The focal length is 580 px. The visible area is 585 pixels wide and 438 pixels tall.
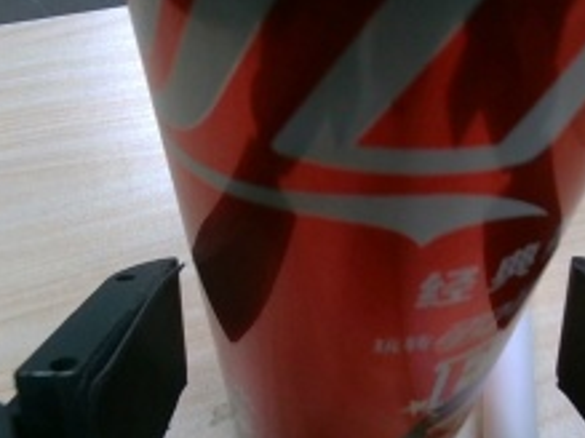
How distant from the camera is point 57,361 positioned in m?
0.067

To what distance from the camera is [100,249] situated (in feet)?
0.574

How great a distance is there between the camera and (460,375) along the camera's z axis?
0.268ft

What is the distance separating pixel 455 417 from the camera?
0.097m

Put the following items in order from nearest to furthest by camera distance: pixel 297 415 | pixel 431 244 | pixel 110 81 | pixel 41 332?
pixel 431 244 → pixel 297 415 → pixel 41 332 → pixel 110 81

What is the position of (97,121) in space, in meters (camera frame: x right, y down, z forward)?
(-0.070, -0.035, 0.216)

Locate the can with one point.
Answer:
(394,204)

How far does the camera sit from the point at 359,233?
5.2 centimetres

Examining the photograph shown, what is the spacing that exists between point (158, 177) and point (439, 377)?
0.137 meters

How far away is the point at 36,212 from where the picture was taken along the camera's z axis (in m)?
0.186

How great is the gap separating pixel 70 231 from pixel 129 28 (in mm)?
117

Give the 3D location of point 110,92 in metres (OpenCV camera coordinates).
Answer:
(-0.068, -0.048, 0.228)

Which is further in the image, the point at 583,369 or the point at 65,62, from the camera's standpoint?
the point at 65,62

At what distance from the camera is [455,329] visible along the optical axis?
0.232 ft

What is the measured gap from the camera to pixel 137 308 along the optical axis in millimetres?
80

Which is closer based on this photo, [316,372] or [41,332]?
[316,372]

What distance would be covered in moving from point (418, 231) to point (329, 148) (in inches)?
0.44

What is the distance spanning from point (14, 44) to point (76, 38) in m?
0.025
